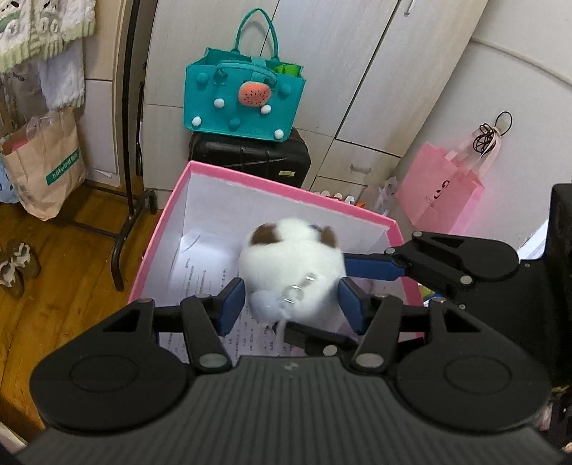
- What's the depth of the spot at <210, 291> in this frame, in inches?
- 10.0 inches.
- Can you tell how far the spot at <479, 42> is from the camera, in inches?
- 26.2 inches.
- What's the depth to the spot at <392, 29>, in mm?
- 667 millimetres.
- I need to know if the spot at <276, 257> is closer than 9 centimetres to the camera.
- No.
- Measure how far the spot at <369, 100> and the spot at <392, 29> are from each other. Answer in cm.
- 28.9 centimetres.
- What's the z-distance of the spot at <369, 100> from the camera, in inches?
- 34.4 inches.
